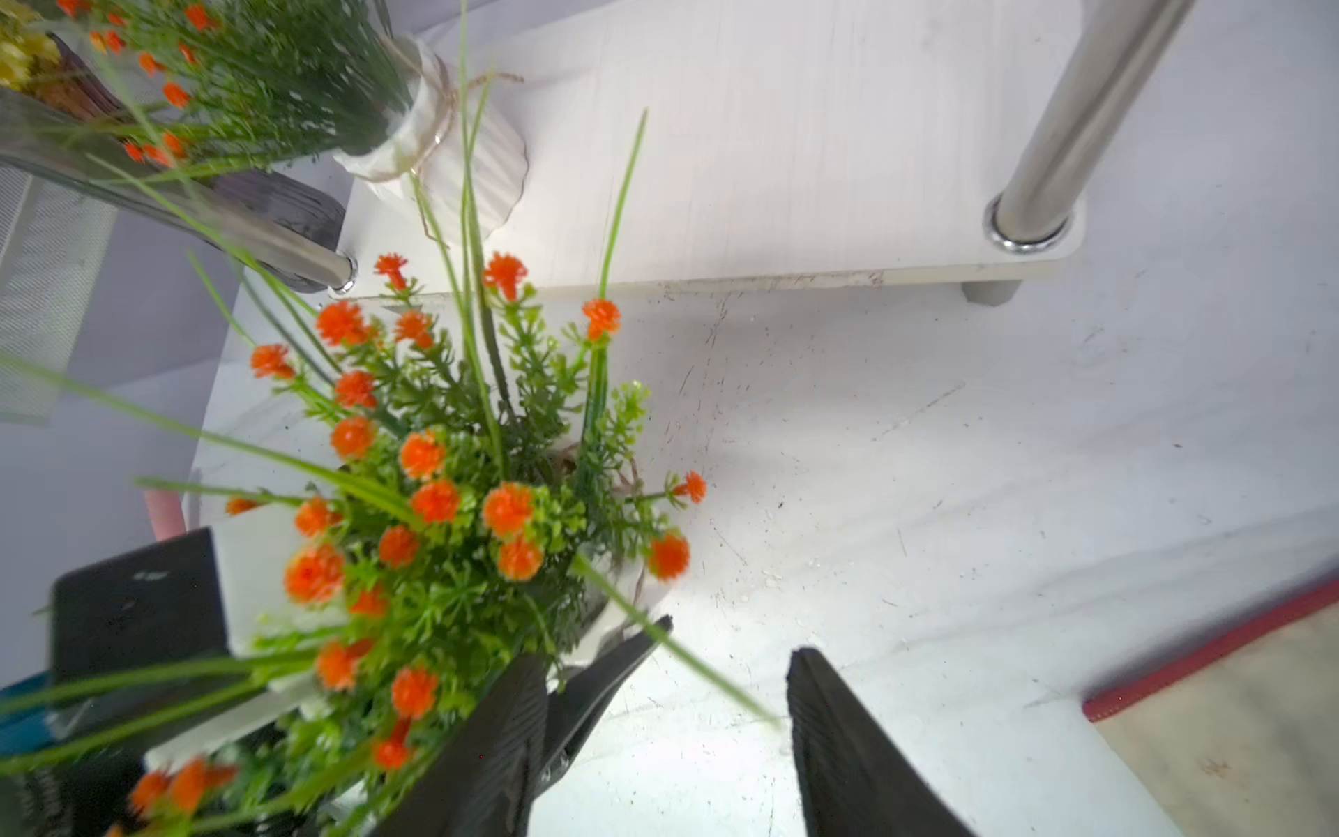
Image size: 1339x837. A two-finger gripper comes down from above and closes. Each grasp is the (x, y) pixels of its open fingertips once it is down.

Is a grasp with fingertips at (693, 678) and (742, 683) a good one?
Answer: No

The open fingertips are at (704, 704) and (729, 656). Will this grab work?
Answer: Yes

